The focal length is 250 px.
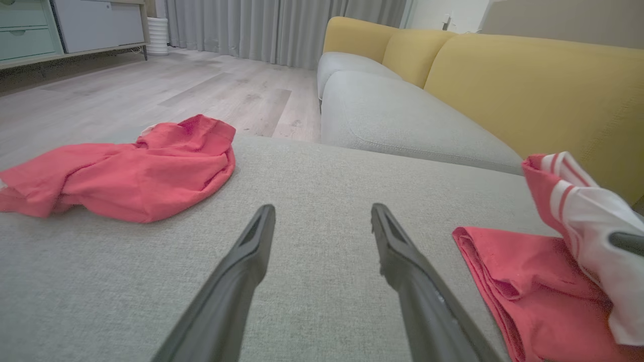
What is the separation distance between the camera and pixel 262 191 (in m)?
0.288

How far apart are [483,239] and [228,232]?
0.828 ft

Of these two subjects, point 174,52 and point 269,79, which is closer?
point 269,79

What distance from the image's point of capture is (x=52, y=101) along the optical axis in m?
1.259

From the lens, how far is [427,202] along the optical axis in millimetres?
319

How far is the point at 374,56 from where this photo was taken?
2.506 meters

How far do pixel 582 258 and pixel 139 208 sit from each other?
379 millimetres

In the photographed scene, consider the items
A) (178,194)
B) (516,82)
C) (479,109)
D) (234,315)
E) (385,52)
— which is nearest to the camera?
(234,315)

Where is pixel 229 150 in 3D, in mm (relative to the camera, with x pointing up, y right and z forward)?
(54, -119, 315)

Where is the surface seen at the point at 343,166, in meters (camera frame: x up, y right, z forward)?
(0.039, 0.032, 0.372)

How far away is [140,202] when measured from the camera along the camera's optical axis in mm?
210

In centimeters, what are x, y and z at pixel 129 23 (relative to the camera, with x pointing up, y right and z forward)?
(144.0, -164.1, 199.2)

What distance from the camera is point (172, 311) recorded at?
16.9cm

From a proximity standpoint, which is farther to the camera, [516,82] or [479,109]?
[479,109]

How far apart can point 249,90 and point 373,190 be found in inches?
79.41

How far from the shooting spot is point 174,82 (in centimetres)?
187.2

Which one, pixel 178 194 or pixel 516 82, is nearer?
pixel 178 194

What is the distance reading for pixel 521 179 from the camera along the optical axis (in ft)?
1.500

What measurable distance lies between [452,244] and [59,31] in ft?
7.844

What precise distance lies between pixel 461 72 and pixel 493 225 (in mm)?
1158

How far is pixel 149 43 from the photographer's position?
2.340 m

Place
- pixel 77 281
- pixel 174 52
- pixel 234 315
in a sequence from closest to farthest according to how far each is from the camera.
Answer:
pixel 234 315 → pixel 77 281 → pixel 174 52

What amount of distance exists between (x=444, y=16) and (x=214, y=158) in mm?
2540
